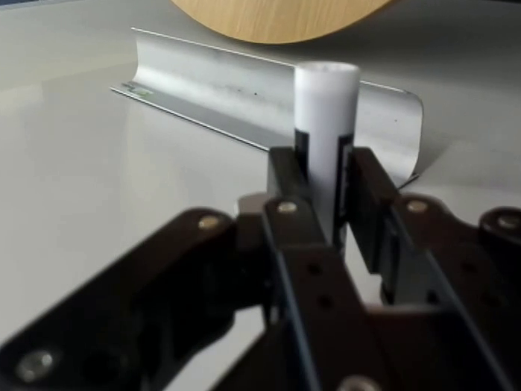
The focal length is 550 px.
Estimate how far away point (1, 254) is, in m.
0.272
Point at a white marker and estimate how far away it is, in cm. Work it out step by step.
Position in the image: (326, 80)
Endpoints: (297, 155), (348, 155)
Apparent size = 348 − 297 = 51 px
Physical size ≈ 1.5 cm
Depth = focal length × physical size / apparent size = 550 × 1.5 / 51 = 16.2 cm
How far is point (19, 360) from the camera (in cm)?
8.2
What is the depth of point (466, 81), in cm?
55.4
